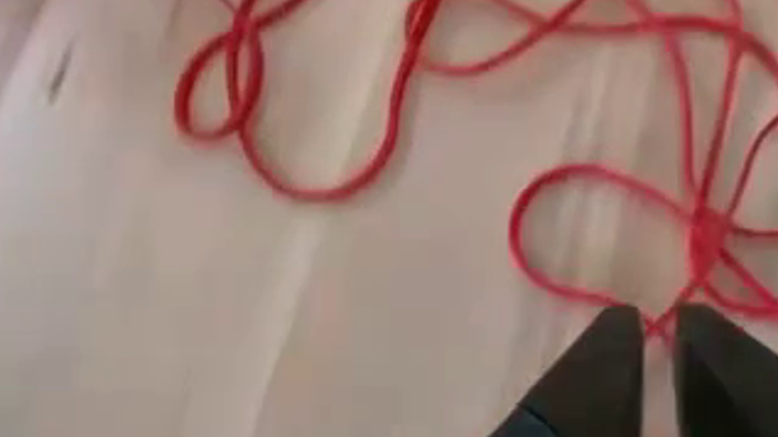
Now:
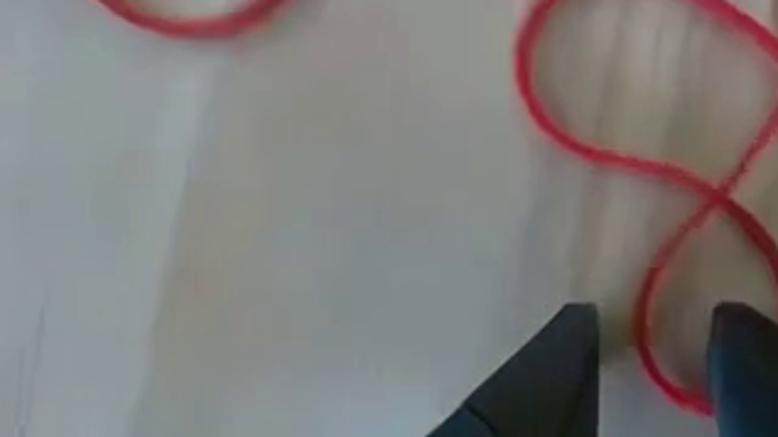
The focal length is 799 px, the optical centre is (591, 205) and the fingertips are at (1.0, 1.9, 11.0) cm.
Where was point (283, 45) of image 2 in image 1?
[369, 210]
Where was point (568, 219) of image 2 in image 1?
[542, 336]
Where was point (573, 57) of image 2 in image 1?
[549, 227]
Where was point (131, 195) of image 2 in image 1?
[262, 302]
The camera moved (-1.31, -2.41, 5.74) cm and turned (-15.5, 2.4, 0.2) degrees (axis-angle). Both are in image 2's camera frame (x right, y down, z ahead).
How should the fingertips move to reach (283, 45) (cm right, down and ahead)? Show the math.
Match in image 1: (369, 210)
Lens distortion: small
With the camera's turn undone = (369, 210) rotated by (15.5, -2.4, -0.2) degrees = (323, -12)
Disparity in y = -12 - 45 = -57 px
Pixels from centre = -12 - 205 = -217 px
Depth = (focal length * move down - pixels from centre * move ahead) / disparity = (799 * (-2.41) - (-217) * 5.74) / (-57) = (-1925.59 - (-1245.58)) / (-57) = -680.01 / (-57) = 11.9 cm
Right of the camera = (x - centre x) * depth / focal length = (283 - 591) * 11.9 / 799 = -4.6 cm
Down from the camera = (y - centre y) * depth / focal length = (45 - 205) * 11.9 / 799 = -2.4 cm
Offset = (right, down, depth) - fingertips = (-4.6, -2.4, 11.9) - (1.0, 1.9, 11.0) = (-5.6, -4.3, 0.9) cm
Would closing now pinch that exact spot? no
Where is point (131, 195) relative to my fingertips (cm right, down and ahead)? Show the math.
Match in image 1: (262, 302)
Lens distortion: small
With the camera's turn undone = (262, 302) rotated by (15.5, -2.4, -0.2) degrees = (221, 85)
Disparity in y = 85 - 195 = -110 px
Pixels from centre = 85 - 205 = -120 px
Depth = (focal length * move down - pixels from centre * move ahead) / disparity = (799 * (-2.41) - (-120) * 5.74) / (-110) = (-1925.59 - (-688.8)) / (-110) = -1236.79 / (-110) = 11.2 cm
Right of the camera = (x - centre x) * depth / focal length = (131 - 591) * 11.2 / 799 = -6.4 cm
Down from the camera = (y - centre y) * depth / focal length = (195 - 205) * 11.2 / 799 = -0.1 cm
Offset = (right, down, depth) - fingertips = (-6.4, -0.1, 11.2) - (1.0, 1.9, 11.0) = (-7.4, -2.0, 0.2) cm
Would closing now pinch that exact spot? no
